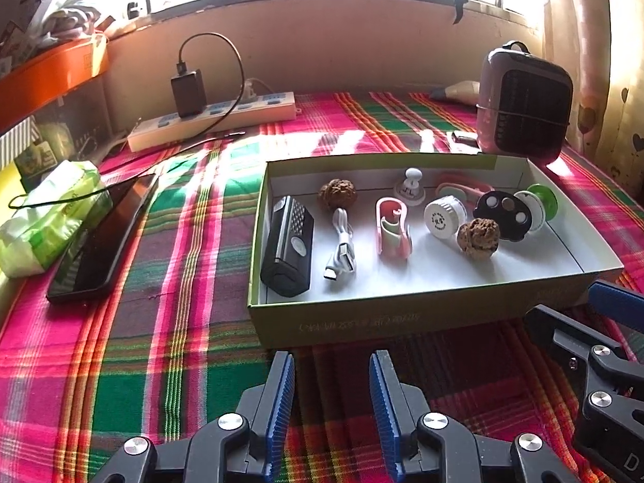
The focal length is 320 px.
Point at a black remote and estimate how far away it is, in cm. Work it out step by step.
Position in the image: (288, 246)
Opposite edges: (266, 245), (312, 248)
Span in the image = √((312 − 266)² + (248 − 245)²) = 46 px
Physical span ≈ 2.8 cm
Distance = focal length × physical span ÷ span in the image = 320 × 2.8 ÷ 46 = 19.5 cm
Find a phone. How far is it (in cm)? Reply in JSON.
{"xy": [99, 244], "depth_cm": 23.3}
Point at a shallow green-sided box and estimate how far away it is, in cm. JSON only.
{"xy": [414, 318], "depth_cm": 15.5}
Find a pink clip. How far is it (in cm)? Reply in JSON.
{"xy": [392, 228], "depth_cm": 21.2}
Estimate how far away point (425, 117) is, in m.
0.42
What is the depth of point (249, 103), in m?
0.40
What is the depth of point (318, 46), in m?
0.47
